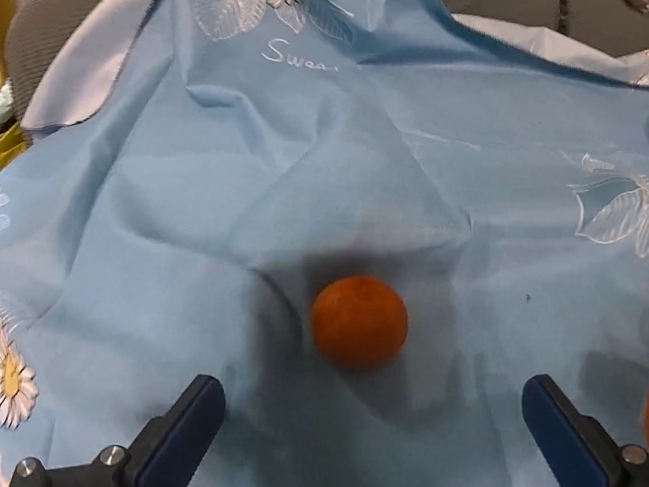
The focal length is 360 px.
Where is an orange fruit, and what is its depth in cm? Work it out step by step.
Location: (359, 317)
Edges: (311, 322), (407, 322)
Apparent span = 407 - 311 = 96 px
Actual span ≈ 4.0 cm
Depth = focal length * actual span / apparent span = 360 * 4.0 / 96 = 15.0 cm
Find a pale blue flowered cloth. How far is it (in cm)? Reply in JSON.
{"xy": [288, 126], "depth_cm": 24.2}
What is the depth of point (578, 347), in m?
0.181
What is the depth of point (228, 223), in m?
0.188
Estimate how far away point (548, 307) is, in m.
0.194
